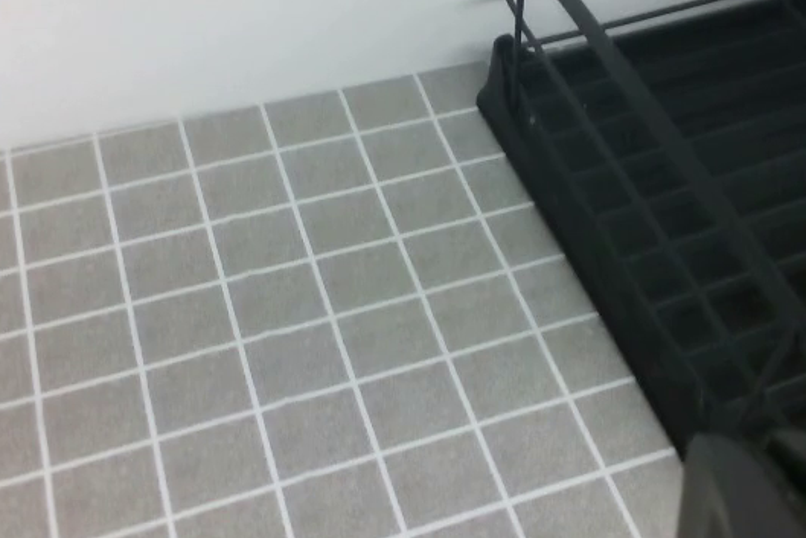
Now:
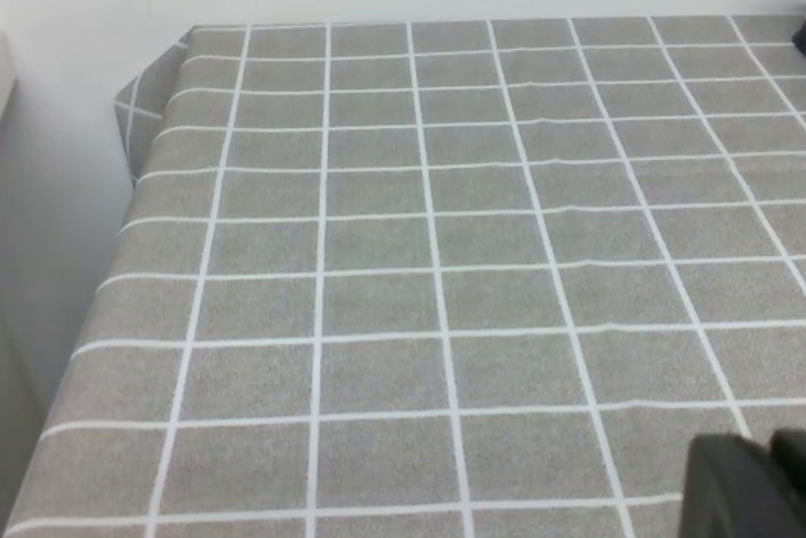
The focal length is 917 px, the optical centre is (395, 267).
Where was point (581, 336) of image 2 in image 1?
out of view
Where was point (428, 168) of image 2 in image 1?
[144, 369]
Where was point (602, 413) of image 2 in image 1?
out of view
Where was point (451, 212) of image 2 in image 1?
[174, 431]
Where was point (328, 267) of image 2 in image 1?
out of view
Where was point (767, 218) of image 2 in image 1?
[459, 374]
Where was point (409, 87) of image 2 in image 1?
[110, 244]
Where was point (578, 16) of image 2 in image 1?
[271, 98]
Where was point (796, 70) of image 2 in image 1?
[480, 150]
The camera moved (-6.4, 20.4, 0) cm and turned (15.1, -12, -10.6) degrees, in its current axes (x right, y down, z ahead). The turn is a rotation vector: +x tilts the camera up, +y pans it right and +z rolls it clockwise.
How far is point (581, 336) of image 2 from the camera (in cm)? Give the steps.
In image 1: out of view, so can't triangulate
Depth by eye ≈ 35.4 cm
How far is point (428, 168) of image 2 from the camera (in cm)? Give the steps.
In image 1: (144, 369)
Lens distortion: small
With the camera's turn undone = (144, 369) rotated by (-15.1, 12, 10.6) degrees = (296, 585)
Shift in y = 585 - 168 = 417 px
Pixels from centre = 585 - 267 = 318 px
Depth = (focal length × move down - pixels from centre × move ahead) / shift = (917 × 20.4 - 318 × 0) / 417 = (18706.8 - 0) / 417 = 18706.8 / 417 = 44.9 cm
